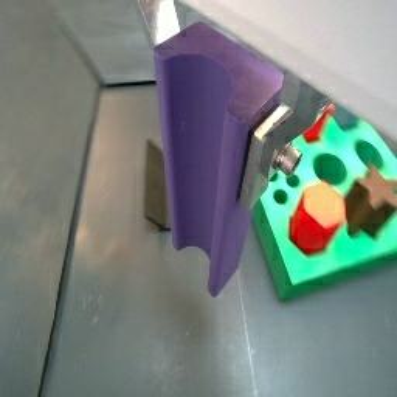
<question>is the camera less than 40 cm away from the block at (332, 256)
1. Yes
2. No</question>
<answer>1</answer>
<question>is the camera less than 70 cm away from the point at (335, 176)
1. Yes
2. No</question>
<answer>1</answer>
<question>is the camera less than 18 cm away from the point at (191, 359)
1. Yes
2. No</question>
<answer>2</answer>
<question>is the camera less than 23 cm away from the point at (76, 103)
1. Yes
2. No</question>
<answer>2</answer>
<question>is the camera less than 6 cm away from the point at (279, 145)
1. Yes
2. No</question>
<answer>2</answer>
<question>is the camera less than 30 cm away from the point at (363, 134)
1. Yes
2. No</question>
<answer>2</answer>
